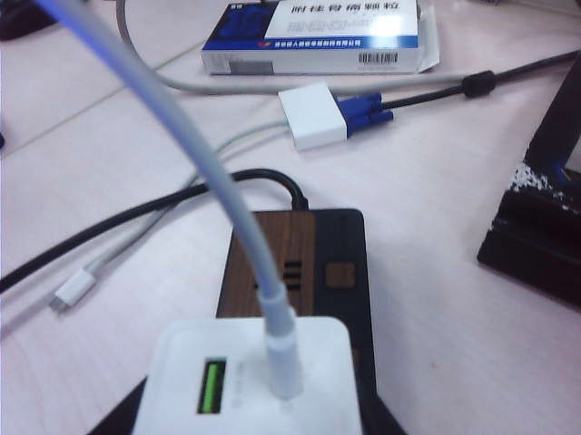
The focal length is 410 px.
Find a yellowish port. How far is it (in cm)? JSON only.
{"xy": [211, 387], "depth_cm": 8.5}
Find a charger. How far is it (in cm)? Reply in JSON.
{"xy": [250, 380], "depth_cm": 8.6}
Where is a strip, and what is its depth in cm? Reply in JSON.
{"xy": [303, 272], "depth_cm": 20.2}
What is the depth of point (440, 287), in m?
0.225
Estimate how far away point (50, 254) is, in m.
0.252
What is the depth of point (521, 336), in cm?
20.4
